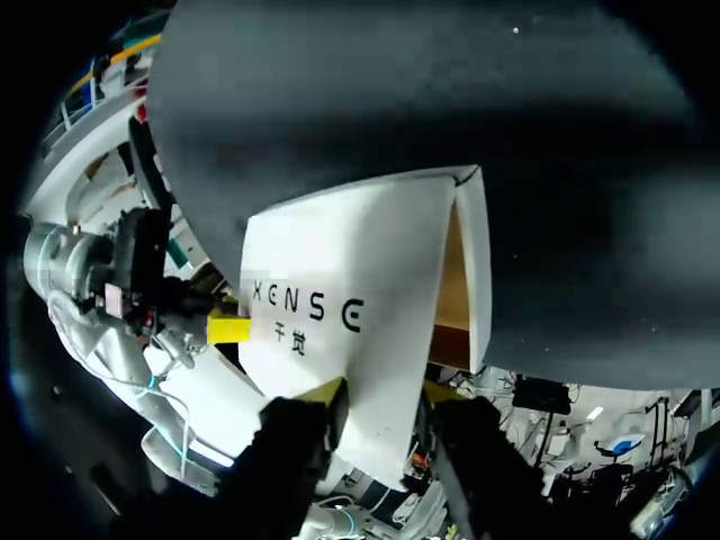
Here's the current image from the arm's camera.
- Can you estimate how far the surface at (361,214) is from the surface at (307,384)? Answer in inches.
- 4.1 inches.
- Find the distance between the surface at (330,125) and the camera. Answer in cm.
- 13.1 centimetres.
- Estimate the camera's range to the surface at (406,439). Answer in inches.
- 3.5 inches.
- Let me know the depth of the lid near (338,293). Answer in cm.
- 11.4 centimetres.
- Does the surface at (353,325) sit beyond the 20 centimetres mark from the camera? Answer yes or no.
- No.
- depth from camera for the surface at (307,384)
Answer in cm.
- 13.4 centimetres.
